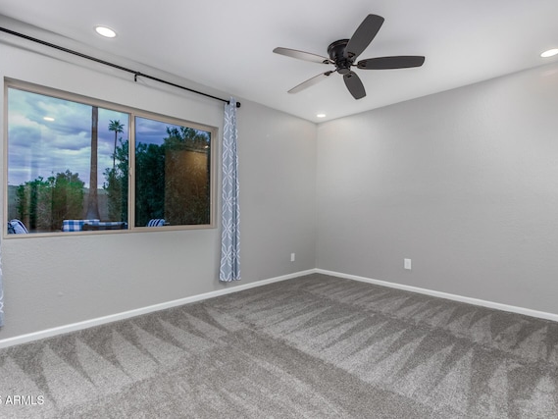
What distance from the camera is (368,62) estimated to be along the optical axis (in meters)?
2.35

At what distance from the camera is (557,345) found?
92.6 inches

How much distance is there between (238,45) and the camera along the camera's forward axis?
2699mm

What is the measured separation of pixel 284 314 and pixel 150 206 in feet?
6.09

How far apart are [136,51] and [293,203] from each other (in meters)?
2.80

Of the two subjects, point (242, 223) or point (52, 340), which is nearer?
point (52, 340)

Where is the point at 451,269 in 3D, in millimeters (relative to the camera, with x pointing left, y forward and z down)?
(-2115, 3565, 731)

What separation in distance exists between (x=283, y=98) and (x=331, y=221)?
2.05 m

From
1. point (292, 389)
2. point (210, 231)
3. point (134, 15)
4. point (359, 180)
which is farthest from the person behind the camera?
point (359, 180)

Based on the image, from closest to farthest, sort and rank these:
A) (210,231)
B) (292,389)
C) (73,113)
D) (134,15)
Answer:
1. (292,389)
2. (134,15)
3. (73,113)
4. (210,231)

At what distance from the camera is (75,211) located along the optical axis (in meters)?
2.83

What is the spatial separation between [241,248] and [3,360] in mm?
2399

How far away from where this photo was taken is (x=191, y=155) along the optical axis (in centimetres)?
366

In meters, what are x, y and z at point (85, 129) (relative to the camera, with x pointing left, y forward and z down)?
(1.83, 2.89, -0.76)

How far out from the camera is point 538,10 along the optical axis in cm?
210

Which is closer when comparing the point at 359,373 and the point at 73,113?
the point at 359,373

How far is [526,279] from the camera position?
305 centimetres

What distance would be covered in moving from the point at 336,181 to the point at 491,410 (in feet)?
11.6

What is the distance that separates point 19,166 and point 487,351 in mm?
4101

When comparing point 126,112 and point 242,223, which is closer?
point 126,112

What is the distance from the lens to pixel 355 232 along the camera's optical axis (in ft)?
14.9

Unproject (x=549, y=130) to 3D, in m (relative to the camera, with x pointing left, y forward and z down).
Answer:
(-2.73, 2.91, -0.80)

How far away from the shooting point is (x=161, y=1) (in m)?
2.15
